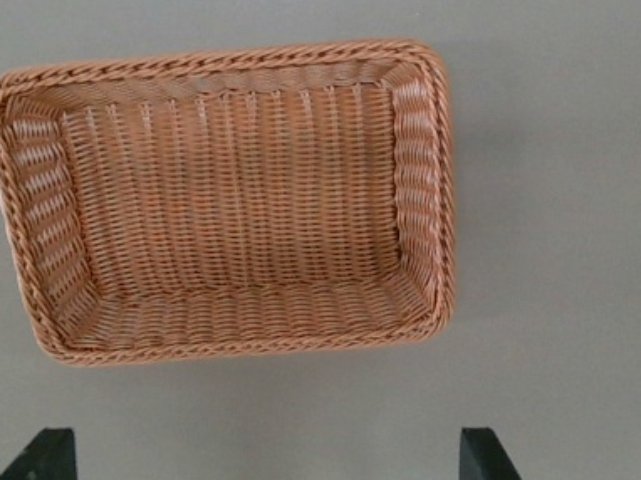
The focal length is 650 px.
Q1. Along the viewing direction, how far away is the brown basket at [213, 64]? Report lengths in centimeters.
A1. about 46.0 cm

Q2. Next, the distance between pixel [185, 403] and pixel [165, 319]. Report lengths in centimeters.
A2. about 10.1 cm

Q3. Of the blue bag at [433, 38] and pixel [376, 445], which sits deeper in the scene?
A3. I can't tell, because I don't see any blue bag.

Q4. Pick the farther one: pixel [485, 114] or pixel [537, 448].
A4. pixel [537, 448]

